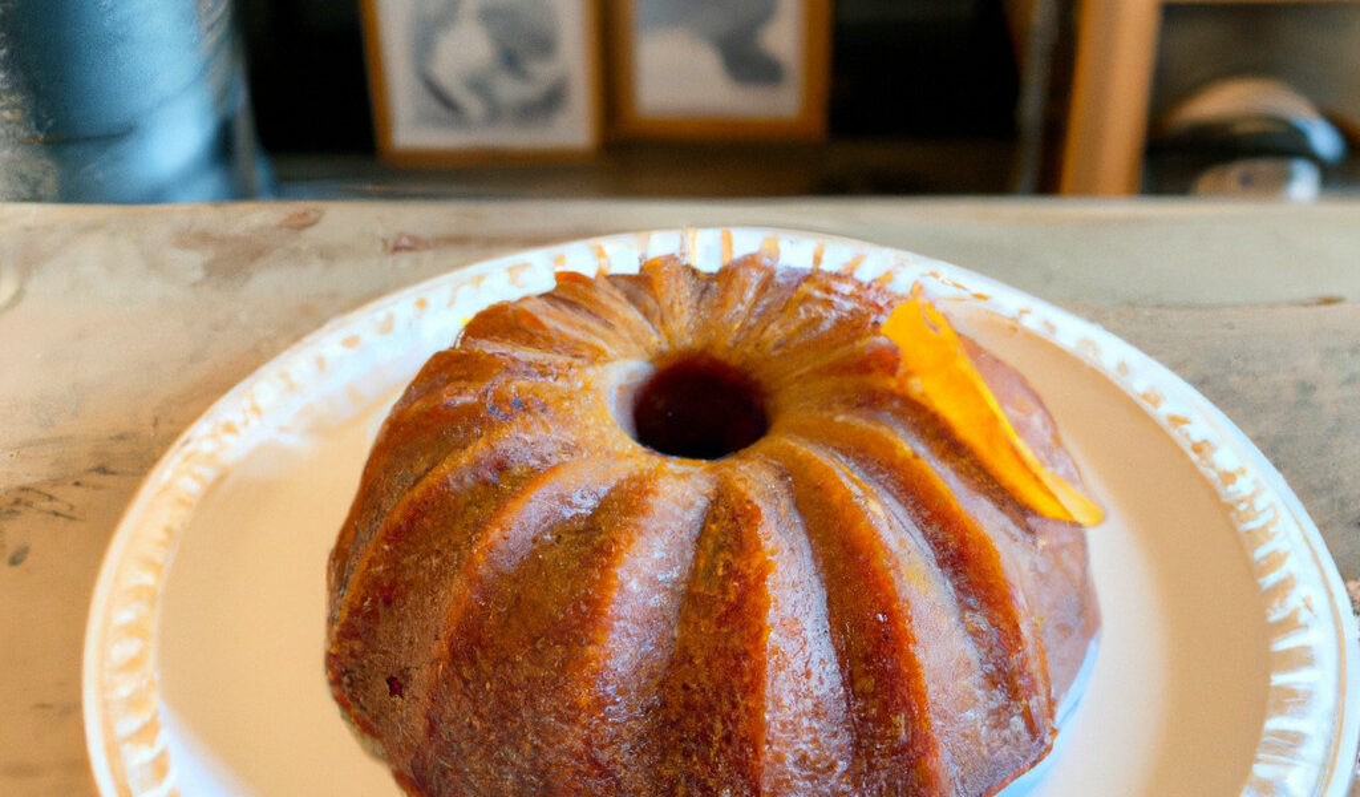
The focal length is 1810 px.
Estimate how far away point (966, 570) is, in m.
0.471
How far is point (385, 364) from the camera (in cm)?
59.6
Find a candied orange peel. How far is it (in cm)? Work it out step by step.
Position in the image: (975, 411)
Edges: (894, 307), (1084, 525)
Size in the image = sqrt((1084 - 894)^2 + (525 - 307)^2) = 289 px
True size: about 7.8 cm
Depth = focal length * true size / size in the image = 1810 * 7.8 / 289 = 48.9 cm
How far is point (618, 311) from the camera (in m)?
0.525
